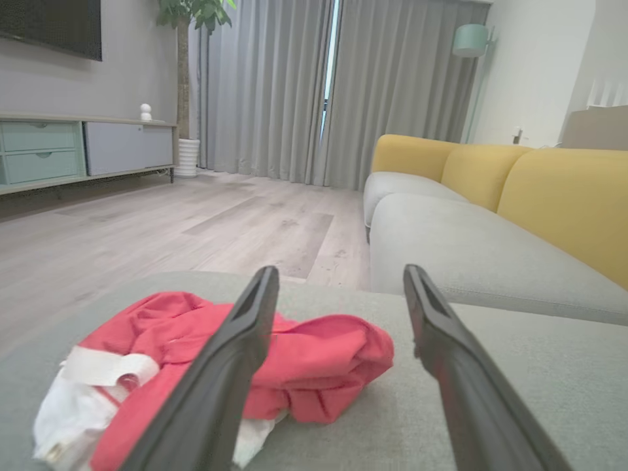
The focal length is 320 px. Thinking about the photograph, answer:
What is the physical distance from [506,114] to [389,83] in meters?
1.39

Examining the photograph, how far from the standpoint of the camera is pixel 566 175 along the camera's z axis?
1070mm

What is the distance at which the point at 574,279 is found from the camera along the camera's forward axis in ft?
2.18

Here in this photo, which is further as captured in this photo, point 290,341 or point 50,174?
point 50,174

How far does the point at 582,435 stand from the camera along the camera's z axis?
0.747 feet

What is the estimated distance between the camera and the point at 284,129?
3.59 meters

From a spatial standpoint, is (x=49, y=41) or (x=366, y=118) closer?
(x=49, y=41)

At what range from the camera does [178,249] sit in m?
1.47

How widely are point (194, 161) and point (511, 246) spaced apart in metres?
2.93

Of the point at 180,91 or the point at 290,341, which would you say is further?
the point at 180,91

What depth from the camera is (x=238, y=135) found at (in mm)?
3687

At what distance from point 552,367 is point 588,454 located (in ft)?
0.37

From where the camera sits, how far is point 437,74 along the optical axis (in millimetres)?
3245

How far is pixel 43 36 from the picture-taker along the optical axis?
1.83 meters

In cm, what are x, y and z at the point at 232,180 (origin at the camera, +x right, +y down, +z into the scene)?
(-80.1, -53.8, 328.2)

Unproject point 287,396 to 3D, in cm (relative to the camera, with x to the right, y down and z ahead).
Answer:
(-1.7, 10.7, 20.8)

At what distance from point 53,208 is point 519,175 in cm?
242.0
